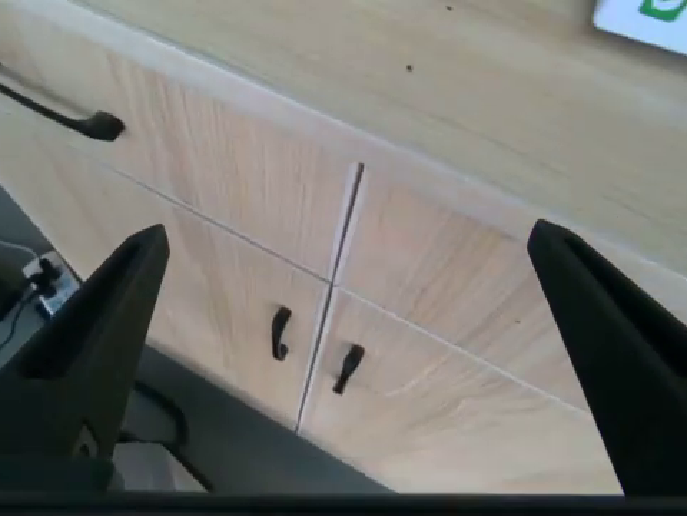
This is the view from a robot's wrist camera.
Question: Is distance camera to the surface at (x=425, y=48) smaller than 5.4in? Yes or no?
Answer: No.

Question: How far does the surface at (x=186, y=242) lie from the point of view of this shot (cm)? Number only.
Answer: 41

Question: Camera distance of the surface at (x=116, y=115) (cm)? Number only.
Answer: 28

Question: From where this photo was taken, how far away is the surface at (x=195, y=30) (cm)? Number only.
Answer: 22

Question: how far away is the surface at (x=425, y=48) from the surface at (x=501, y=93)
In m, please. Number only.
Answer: 0.05

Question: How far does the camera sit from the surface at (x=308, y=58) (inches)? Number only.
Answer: 9

